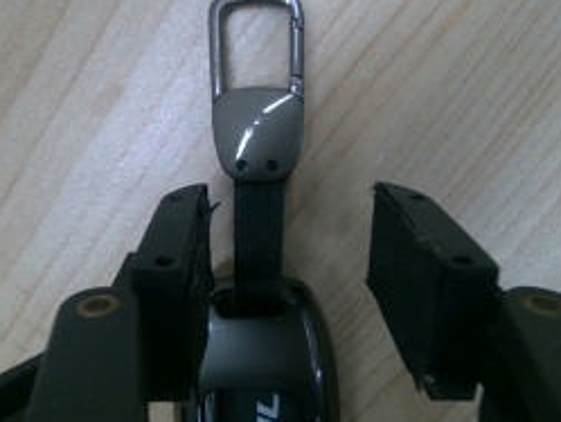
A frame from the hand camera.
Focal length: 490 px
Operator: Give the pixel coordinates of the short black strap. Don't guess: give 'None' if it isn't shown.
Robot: (255, 231)
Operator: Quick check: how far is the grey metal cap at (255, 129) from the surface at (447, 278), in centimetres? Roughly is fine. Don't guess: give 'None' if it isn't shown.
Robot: about 6 cm
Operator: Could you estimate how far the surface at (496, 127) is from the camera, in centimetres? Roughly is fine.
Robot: about 12 cm
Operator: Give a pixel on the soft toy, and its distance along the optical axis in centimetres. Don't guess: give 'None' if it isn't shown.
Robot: None
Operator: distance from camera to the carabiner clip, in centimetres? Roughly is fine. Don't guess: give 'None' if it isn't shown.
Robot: about 11 cm
